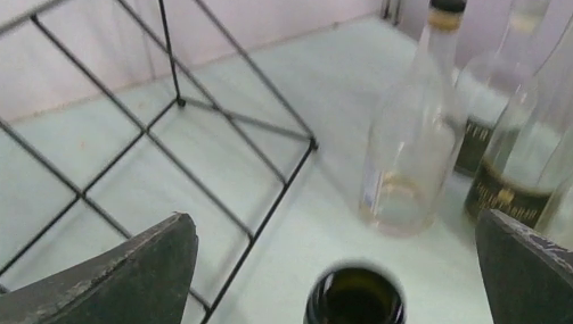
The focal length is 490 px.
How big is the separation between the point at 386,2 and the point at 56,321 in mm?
945

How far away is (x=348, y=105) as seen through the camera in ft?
2.260

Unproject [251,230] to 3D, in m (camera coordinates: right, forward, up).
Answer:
(-0.035, 0.522, -0.072)

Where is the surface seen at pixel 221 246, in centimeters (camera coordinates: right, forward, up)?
(-6.4, 50.6, -8.6)

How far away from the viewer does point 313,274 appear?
482 mm

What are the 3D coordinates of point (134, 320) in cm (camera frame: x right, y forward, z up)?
(-3.2, 10.9, -3.4)

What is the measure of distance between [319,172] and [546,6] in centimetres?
30.0

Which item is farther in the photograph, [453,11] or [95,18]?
[95,18]

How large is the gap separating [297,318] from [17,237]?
0.291m

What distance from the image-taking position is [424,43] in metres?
0.394

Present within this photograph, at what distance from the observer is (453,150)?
0.444 metres

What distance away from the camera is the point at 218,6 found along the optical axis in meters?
0.742

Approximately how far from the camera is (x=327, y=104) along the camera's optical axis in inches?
27.19

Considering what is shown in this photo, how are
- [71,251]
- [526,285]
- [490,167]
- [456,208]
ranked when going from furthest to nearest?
[456,208]
[71,251]
[490,167]
[526,285]

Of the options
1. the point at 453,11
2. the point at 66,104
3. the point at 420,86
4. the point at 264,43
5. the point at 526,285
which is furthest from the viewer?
the point at 264,43

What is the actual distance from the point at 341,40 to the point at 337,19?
0.093 metres

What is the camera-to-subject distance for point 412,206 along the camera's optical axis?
481 millimetres

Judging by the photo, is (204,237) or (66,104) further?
(66,104)

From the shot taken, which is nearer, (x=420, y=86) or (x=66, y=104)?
(x=420, y=86)

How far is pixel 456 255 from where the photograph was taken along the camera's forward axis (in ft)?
1.638

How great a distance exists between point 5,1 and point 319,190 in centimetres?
41.4

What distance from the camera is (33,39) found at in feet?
2.056

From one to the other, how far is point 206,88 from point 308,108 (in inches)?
5.83
